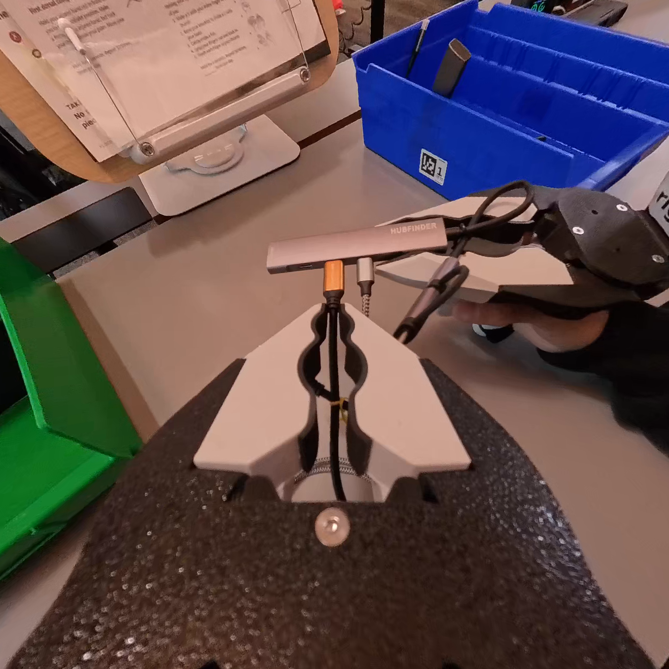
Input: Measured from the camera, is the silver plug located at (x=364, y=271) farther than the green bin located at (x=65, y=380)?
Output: no
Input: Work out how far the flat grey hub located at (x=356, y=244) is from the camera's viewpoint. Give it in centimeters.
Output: roughly 16.2 centimeters
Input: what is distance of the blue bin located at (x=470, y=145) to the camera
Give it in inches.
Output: roughly 10.9 inches
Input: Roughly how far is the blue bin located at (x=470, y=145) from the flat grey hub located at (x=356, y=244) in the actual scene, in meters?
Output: roughly 0.216 meters
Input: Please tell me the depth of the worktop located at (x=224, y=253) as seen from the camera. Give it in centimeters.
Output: roughly 34.5 centimeters
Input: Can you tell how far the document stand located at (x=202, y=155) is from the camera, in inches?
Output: roughly 16.7 inches
